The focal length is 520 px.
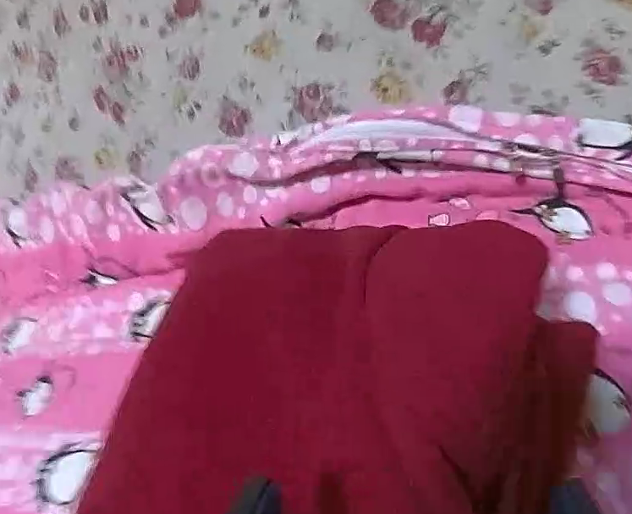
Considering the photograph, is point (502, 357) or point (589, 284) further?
point (589, 284)

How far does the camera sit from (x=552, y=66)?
0.295 metres

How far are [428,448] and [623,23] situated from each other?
0.297 m

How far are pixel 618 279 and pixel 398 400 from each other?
0.164 meters

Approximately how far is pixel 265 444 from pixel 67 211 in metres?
0.335

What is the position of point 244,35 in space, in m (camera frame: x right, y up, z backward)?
(-0.058, 0.167, -0.366)

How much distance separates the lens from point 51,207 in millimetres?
431

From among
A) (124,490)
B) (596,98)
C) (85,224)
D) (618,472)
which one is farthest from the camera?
(85,224)

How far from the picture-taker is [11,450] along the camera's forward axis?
12.26 inches

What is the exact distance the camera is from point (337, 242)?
0.246m

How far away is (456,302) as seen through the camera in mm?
184

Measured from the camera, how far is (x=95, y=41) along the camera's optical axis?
1.353 ft

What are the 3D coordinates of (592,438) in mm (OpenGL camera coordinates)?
(111, -71, -179)

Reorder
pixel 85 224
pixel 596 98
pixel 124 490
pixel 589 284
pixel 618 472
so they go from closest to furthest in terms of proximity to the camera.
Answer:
1. pixel 618 472
2. pixel 124 490
3. pixel 589 284
4. pixel 596 98
5. pixel 85 224

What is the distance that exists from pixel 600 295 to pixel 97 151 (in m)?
0.409

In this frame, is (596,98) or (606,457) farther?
(596,98)

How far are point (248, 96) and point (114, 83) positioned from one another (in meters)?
0.134

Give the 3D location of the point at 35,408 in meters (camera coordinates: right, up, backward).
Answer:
(-0.217, -0.101, -0.343)

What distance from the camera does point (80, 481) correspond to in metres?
0.261

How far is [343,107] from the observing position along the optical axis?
0.348 meters

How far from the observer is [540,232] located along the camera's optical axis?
0.915 ft

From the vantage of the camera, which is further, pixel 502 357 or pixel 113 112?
pixel 113 112

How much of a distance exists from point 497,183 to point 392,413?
186mm
